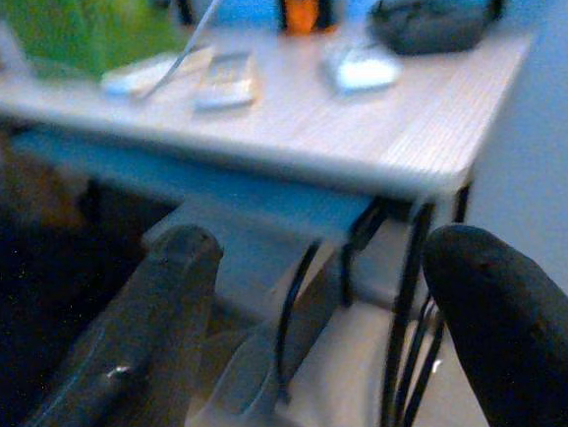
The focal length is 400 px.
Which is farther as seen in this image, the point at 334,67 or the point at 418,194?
the point at 334,67

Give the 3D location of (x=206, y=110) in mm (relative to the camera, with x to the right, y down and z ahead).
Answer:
(-65, -86, 335)

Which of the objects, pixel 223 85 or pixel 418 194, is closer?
pixel 418 194

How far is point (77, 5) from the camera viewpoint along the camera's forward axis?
418 millimetres

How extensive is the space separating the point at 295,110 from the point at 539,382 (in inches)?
10.64

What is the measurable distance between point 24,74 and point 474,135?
0.597 m

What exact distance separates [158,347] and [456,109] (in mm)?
269

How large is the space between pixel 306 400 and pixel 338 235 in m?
0.616

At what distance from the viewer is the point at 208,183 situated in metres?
0.367

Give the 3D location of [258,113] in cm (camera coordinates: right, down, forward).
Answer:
(-2.0, -7.9, 31.3)

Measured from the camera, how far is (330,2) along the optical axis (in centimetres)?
52.0

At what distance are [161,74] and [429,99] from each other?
0.272 meters

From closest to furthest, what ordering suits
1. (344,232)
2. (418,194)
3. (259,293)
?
(418,194) → (344,232) → (259,293)

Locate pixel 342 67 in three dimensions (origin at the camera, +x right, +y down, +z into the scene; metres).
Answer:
(0.047, -0.118, 0.318)

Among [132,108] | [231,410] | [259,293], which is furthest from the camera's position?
[231,410]

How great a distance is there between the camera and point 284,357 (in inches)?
28.60

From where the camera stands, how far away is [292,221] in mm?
306

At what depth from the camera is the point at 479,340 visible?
7.8 centimetres

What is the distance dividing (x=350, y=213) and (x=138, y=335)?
25.0 cm

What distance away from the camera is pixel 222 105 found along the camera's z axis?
325 mm

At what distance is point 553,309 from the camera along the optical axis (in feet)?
0.206

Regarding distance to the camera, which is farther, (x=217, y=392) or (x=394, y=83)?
(x=217, y=392)

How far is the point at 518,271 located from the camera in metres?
0.072
